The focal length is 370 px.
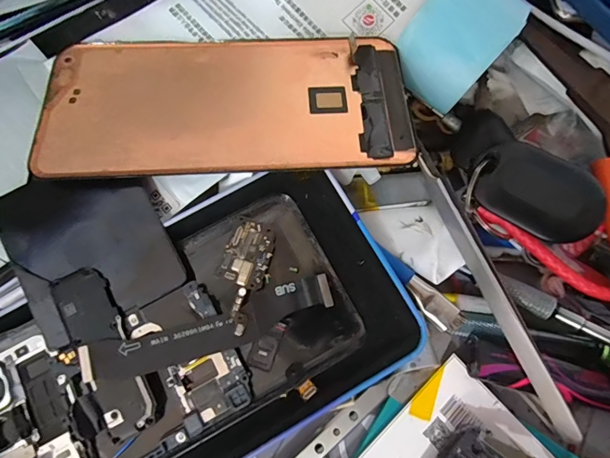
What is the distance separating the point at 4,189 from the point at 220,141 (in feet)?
0.306

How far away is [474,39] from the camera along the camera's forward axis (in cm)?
16.5

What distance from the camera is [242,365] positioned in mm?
143

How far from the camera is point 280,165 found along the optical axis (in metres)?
0.153

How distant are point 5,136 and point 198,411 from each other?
0.145 metres

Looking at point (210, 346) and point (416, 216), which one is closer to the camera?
point (210, 346)

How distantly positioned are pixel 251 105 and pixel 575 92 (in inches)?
6.47

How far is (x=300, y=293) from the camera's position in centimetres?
14.9

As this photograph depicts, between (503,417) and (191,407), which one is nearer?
(191,407)

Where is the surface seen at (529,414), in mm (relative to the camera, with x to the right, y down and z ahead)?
(106, 87, 172)

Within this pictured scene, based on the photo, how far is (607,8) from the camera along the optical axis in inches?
7.13

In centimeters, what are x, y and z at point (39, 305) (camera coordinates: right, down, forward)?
(-10.7, 3.1, 14.7)

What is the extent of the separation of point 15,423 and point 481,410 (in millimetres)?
197

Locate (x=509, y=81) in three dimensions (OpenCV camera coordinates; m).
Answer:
(0.119, -0.085, 0.212)

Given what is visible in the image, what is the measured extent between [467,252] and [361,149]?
72 millimetres

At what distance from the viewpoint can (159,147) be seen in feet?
0.509

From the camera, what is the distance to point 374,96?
168 millimetres

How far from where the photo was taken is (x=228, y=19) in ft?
0.611

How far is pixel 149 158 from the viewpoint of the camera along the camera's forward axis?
0.153m
